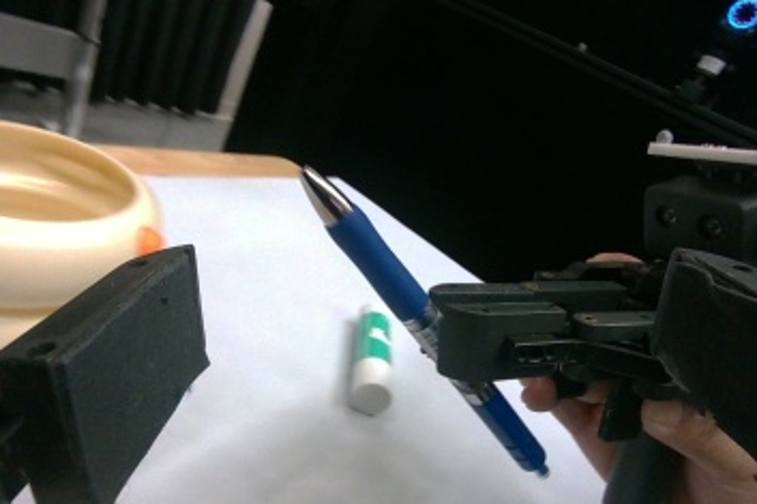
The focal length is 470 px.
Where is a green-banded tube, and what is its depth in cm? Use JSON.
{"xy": [372, 357], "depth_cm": 30.5}
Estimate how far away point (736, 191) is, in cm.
16.7
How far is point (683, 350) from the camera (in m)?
0.083
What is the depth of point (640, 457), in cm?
18.6
